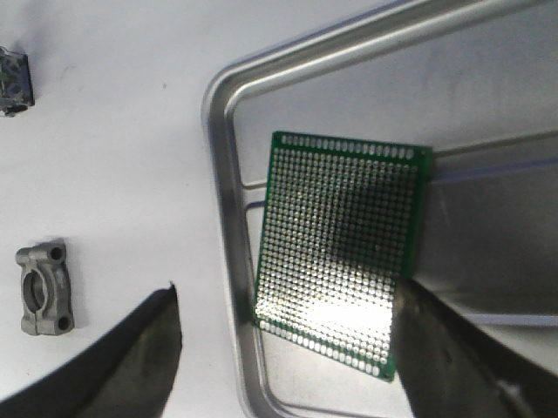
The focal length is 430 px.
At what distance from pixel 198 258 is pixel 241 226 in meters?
0.033

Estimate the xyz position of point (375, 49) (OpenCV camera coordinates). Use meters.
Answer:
(0.033, -0.050, 0.144)

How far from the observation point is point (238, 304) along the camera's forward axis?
0.176 m

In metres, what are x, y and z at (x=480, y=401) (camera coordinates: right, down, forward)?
(0.033, 0.032, 0.069)

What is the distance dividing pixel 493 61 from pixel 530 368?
8.9 cm

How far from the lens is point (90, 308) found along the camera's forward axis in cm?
24.8

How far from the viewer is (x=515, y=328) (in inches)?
4.96

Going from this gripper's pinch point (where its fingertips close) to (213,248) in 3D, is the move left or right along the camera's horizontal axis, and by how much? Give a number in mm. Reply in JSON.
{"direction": "left", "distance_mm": 31}

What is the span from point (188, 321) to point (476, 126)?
14.9cm

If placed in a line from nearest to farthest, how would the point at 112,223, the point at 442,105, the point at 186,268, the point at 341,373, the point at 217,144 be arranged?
the point at 442,105, the point at 341,373, the point at 217,144, the point at 186,268, the point at 112,223

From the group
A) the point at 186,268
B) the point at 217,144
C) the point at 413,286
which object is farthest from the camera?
the point at 186,268

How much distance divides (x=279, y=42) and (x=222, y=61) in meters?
0.030

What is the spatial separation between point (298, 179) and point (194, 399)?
0.394ft

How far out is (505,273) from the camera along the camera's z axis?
127 mm

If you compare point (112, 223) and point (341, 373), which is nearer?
point (341, 373)

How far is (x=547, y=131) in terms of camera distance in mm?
119

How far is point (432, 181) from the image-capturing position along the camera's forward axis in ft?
0.449

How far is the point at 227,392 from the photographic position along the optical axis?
0.193m

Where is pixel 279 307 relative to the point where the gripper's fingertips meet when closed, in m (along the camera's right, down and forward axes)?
(-0.002, 0.011, 0.054)

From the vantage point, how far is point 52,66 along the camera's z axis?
0.833 ft

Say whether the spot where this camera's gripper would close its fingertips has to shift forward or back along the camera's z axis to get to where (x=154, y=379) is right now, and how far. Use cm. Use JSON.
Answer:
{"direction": "back", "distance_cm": 2.0}

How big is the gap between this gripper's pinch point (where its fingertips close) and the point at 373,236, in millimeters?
47

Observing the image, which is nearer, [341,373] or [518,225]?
[518,225]

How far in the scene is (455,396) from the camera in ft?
0.261

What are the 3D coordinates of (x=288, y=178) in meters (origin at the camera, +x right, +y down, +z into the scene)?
(0.005, -0.008, 0.165)

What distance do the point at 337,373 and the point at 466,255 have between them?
2.54 inches

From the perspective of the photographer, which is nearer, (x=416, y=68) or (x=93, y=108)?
(x=416, y=68)
